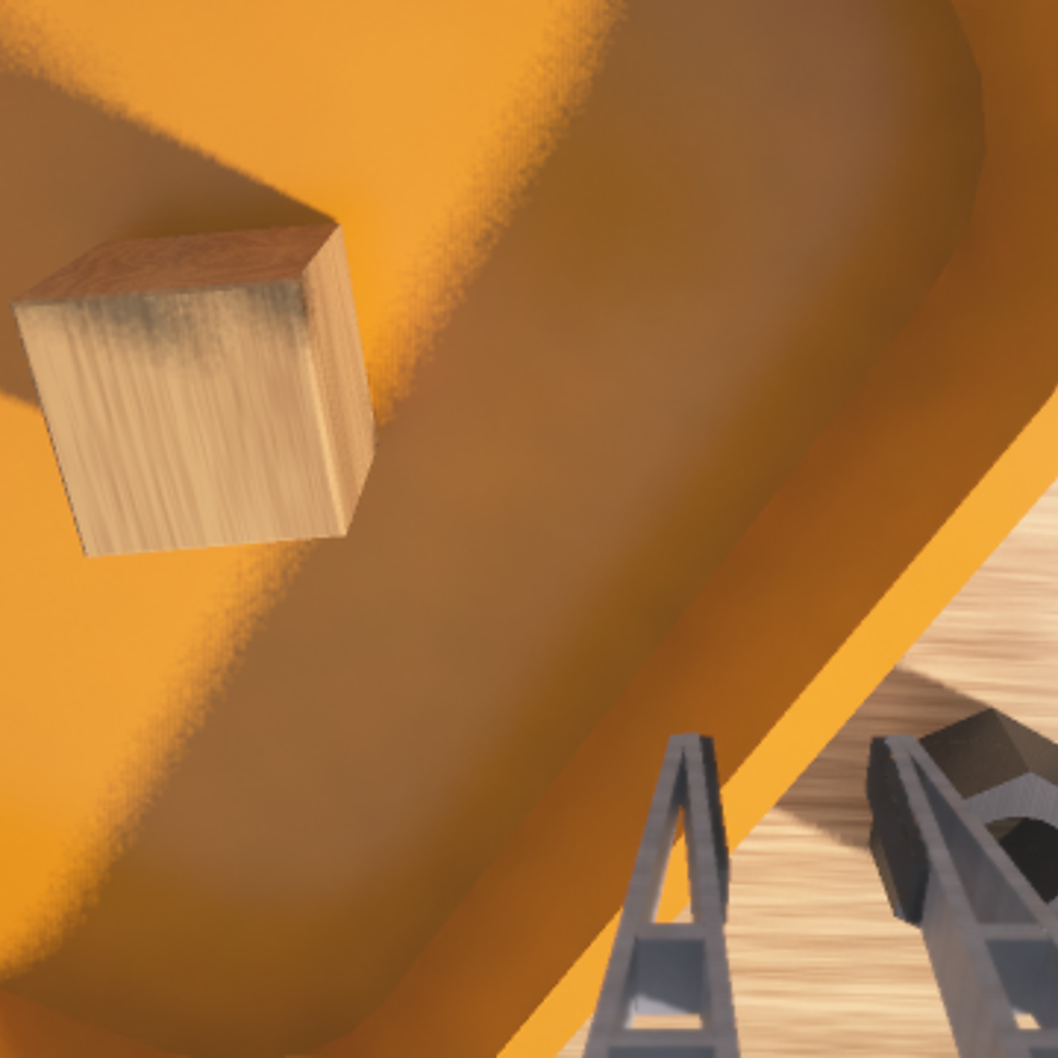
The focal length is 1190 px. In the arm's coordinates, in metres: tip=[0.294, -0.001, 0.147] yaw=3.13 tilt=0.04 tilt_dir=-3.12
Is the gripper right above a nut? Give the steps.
Nut: pixel (1038, 786)
Going straight down, the gripper lands at: (696, 450)
Offset right in the image: about 0.061 m
Offset up in the image: about -0.056 m
Image right, in the arm's axes = (cos(yaw), sin(yaw)) = (cos(3.13), sin(3.13)) = (-1.000, 0.012)
Image up, in the arm's axes = (-sin(yaw), cos(yaw)) = (-0.012, -1.000)
Move = offset right * image right + offset up * image up = 0.061 * (-1.000, 0.012) + (-0.056) * (-0.012, -1.000) = (-0.060, 0.057) m
Goal = tip + move = (0.294, -0.001) + (-0.060, 0.057) = (0.234, 0.056) m
Length of the move = sqrt((-0.060)^2 + 0.057^2) = 0.083 m
Lined up (within 0.02 m)? 0.083 >= 0.02, so no
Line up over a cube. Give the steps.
Cube: pixel (204, 389)
Going straight down, the gripper lands at: (696, 450)
Offset right in the image: about -0.068 m
Offset up in the image: about 0.024 m
Image right, in the arm's axes = (cos(yaw), sin(yaw)) = (cos(3.13), sin(3.13)) = (-1.000, 0.012)
Image up, in the arm's axes = (-sin(yaw), cos(yaw)) = (-0.012, -1.000)
Move = offset right * image right + offset up * image up = -0.068 * (-1.000, 0.012) + 0.024 * (-0.012, -1.000) = (0.068, -0.025) m
Goal = tip + move = (0.294, -0.001) + (0.068, -0.025) = (0.362, -0.026) m
Length of the move = sqrt(0.068^2 + (-0.025)^2) = 0.072 m
Lined up to begin with (within 0.02 m)? 0.072 >= 0.02, so no
